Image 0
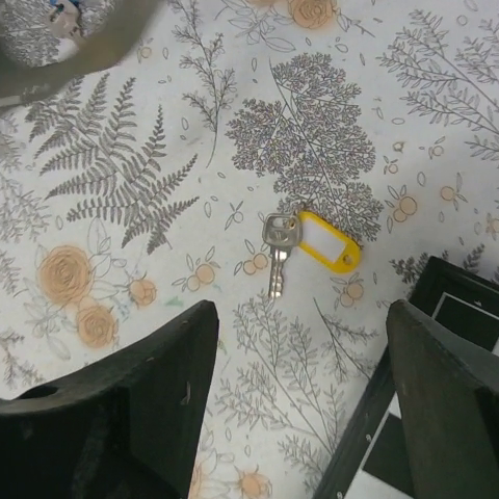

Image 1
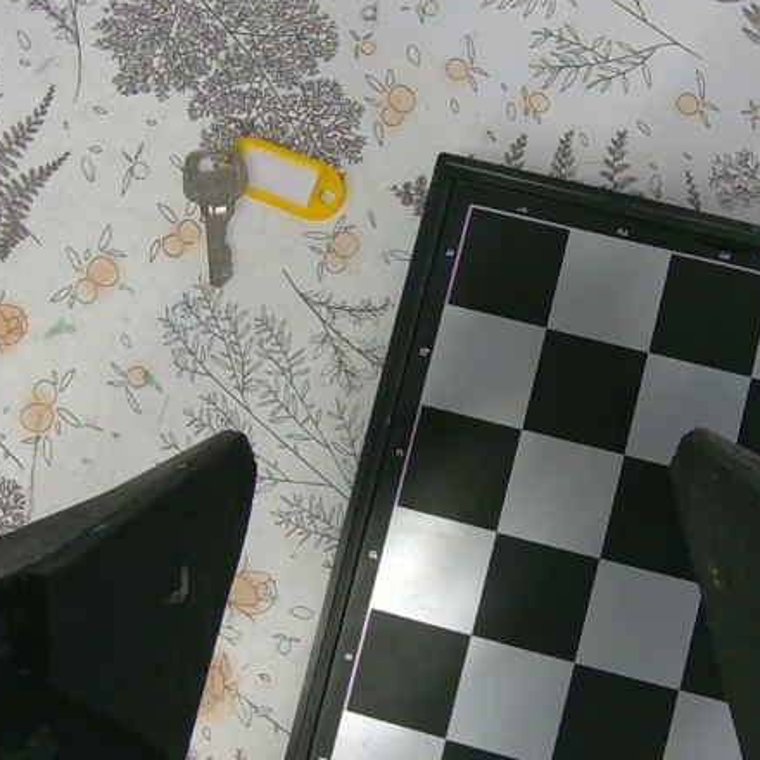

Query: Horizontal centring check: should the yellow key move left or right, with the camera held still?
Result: Right.
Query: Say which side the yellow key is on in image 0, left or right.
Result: Right.
